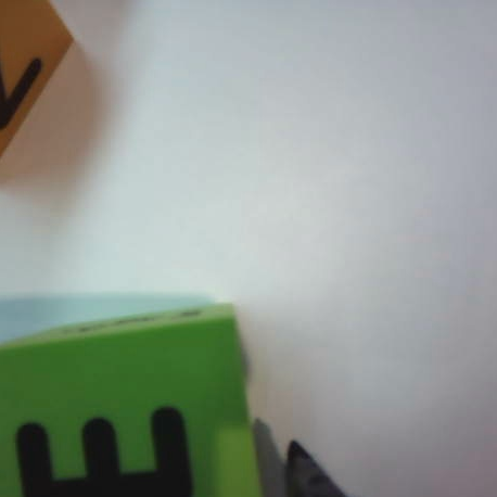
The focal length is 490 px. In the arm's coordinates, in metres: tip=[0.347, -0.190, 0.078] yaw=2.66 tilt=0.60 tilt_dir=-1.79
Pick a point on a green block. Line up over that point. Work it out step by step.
Green block: at (112, 420)
Going straight down, the gripper lands at: (132, 458)
Offset right in the image ≈ -0.002 m
Offset up in the image ≈ 0.009 m
Image right, in the arm's axes = (cos(yaw), sin(yaw)) = (cos(2.66), sin(2.66)) = (-0.886, 0.463)
Image up, in the arm's axes = (-sin(yaw), cos(yaw)) = (-0.463, -0.886)
Move = offset right × image right + offset up × image up = -0.002 × (-0.886, 0.463) + 0.009 × (-0.463, -0.886) = (-0.002, -0.009) m
New position = tip + move = (0.347, -0.190) + (-0.002, -0.009) = (0.345, -0.199) m
Distance to move = √((-0.002)² + (-0.009)²) = 0.009 m
Lined up before the move (within 0.02 m)? 0.009 < 0.02, so yes
